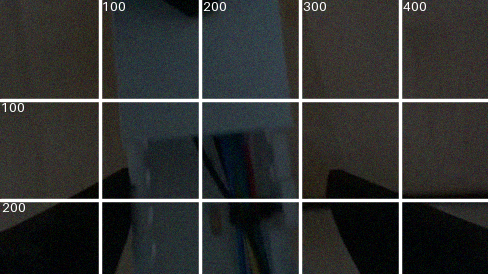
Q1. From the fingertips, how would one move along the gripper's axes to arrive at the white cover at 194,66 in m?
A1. The move is 0.014 meters left, 0.041 meters up and 0.005 meters back.

